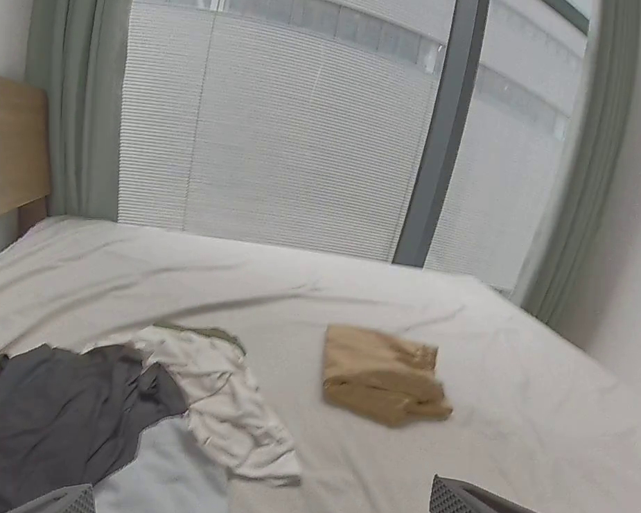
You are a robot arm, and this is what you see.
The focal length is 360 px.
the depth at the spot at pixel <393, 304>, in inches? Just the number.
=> 43.1
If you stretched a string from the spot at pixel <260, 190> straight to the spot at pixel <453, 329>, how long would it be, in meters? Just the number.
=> 0.935
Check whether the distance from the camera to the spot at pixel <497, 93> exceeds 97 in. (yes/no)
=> no
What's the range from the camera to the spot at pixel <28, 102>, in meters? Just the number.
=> 0.875
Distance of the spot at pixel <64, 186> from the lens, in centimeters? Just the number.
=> 111.1
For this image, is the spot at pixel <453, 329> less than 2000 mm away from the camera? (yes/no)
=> yes
